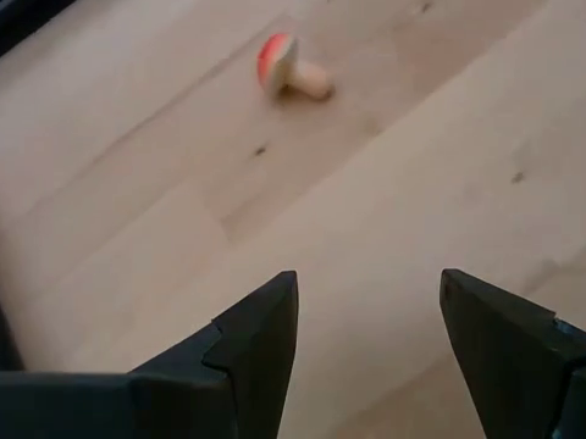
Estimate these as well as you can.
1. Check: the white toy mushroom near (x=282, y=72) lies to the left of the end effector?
yes
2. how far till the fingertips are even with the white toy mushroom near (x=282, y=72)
0.103 m forward.
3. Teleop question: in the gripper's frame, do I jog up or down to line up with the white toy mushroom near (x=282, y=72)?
Up.
